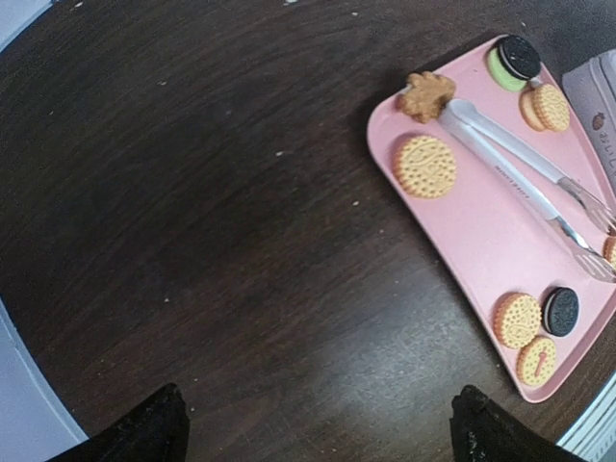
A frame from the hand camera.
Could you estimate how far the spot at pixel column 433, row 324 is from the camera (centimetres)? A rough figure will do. 23
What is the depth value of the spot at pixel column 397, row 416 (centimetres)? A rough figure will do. 23
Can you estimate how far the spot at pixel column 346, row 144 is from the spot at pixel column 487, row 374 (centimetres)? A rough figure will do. 22
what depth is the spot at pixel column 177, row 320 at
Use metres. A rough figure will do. 0.21
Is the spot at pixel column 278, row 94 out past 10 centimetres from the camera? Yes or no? Yes.
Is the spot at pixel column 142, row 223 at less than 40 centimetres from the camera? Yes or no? Yes.
